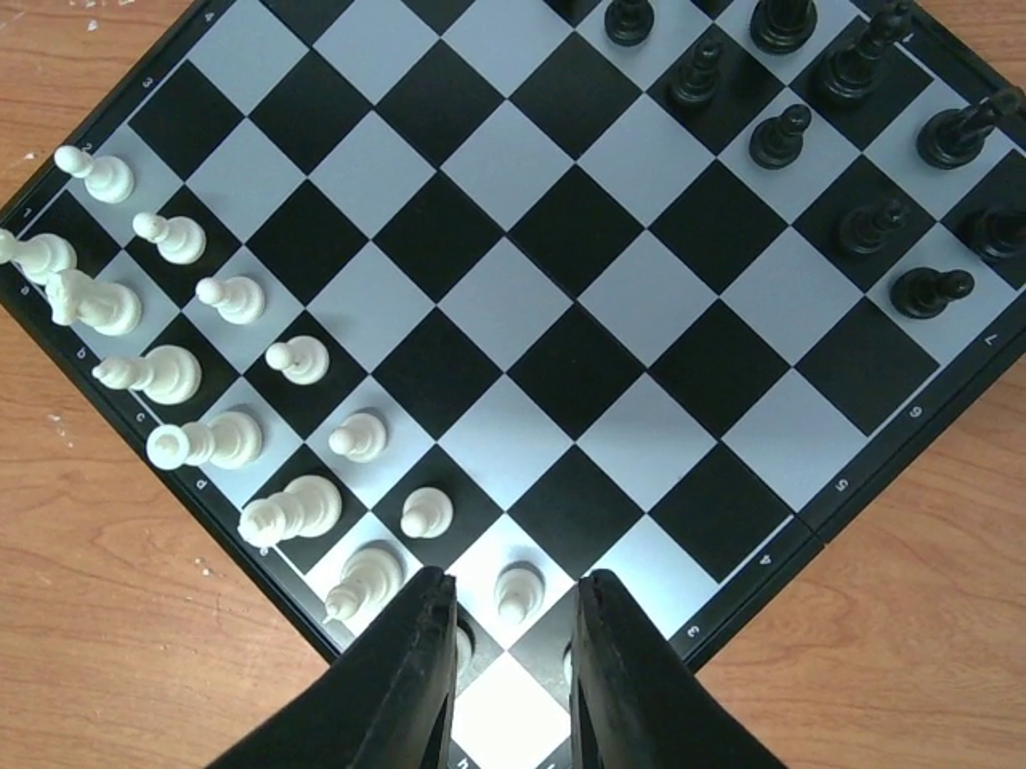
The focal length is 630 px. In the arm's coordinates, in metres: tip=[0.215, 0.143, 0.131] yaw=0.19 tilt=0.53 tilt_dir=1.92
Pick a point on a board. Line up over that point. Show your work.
Board: at (606, 329)
Spot straight below the gripper: (554, 498)
Offset right in the image ≈ 0.017 m
Offset up in the image ≈ 0.054 m
Image right, in the arm's axes = (cos(yaw), sin(yaw)) = (cos(0.19), sin(0.19)) = (0.982, 0.189)
Image up, in the arm's axes = (-sin(yaw), cos(yaw)) = (-0.189, 0.982)
Move = offset right * image right + offset up * image up = 0.017 * (0.982, 0.189) + 0.054 * (-0.189, 0.982) = (0.006, 0.056) m
New position = tip + move = (0.215, 0.143) + (0.006, 0.056) = (0.221, 0.199) m
Length of the move = sqrt(0.006^2 + 0.056^2) = 0.056 m
Lined up before moving (within 0.02 m)? 0.056 >= 0.02, so no
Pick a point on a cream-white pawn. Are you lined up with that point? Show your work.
Cream-white pawn: at (108, 177)
Spot straight below the gripper: (554, 498)
Offset right in the image ≈ -0.149 m
Offset up in the image ≈ 0.108 m
Image right, in the arm's axes = (cos(yaw), sin(yaw)) = (cos(0.19), sin(0.19)) = (0.982, 0.189)
Image up, in the arm's axes = (-sin(yaw), cos(yaw)) = (-0.189, 0.982)
Move = offset right * image right + offset up * image up = -0.149 * (0.982, 0.189) + 0.108 * (-0.189, 0.982) = (-0.167, 0.078) m
New position = tip + move = (0.215, 0.143) + (-0.167, 0.078) = (0.048, 0.221) m
Length of the move = sqrt((-0.167)^2 + 0.078^2) = 0.184 m
Lined up (within 0.02 m)? 0.184 >= 0.02, so no
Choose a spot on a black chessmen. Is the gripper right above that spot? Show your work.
Black chessmen: at (778, 136)
Spot straight below the gripper: (554, 498)
Offset right in the image ≈ 0.069 m
Offset up in the image ≈ 0.109 m
Image right, in the arm's axes = (cos(yaw), sin(yaw)) = (cos(0.19), sin(0.19)) = (0.982, 0.189)
Image up, in the arm's axes = (-sin(yaw), cos(yaw)) = (-0.189, 0.982)
Move = offset right * image right + offset up * image up = 0.069 * (0.982, 0.189) + 0.109 * (-0.189, 0.982) = (0.047, 0.120) m
New position = tip + move = (0.215, 0.143) + (0.047, 0.120) = (0.262, 0.263) m
Length of the move = sqrt(0.047^2 + 0.120^2) = 0.129 m
Lined up (within 0.02 m)? 0.129 >= 0.02, so no
